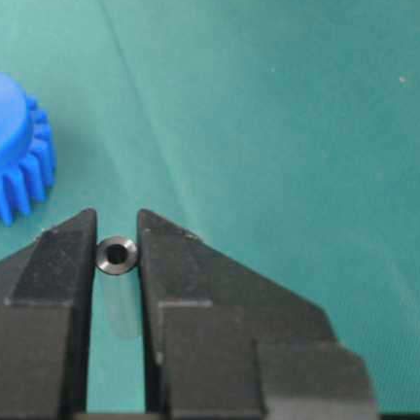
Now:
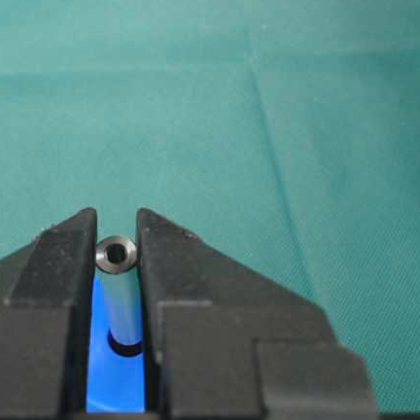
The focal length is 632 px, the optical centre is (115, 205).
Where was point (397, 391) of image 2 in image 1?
[207, 147]
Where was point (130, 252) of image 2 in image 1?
moved
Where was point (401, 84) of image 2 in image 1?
out of view
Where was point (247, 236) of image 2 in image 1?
[85, 63]
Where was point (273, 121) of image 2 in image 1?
out of view
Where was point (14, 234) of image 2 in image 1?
out of view
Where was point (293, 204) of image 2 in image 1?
[121, 35]
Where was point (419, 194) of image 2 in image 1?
[223, 15]
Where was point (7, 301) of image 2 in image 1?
on the gripper
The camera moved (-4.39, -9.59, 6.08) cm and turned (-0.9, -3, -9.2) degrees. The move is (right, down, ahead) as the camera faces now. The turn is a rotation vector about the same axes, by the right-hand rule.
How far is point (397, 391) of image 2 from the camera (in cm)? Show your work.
In image 1: (207, 147)
Lens distortion: small
Without the rotation = (207, 147) rotated by (0.9, 3, 9.2) degrees = (250, 155)
Disparity in y = 155 - 391 = -236 px
Pixels from centre = 155 - 205 = -50 px
Depth = (focal length * move down - pixels from centre * move ahead) / disparity = (632 * (-9.59) - (-50) * 6.08) / (-236) = (-6060.88 - (-304)) / (-236) = -5756.88 / (-236) = 24.4 cm
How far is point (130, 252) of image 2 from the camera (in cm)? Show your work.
In image 1: it moved, so can't triangulate
Depth by eye: about 14.3 cm
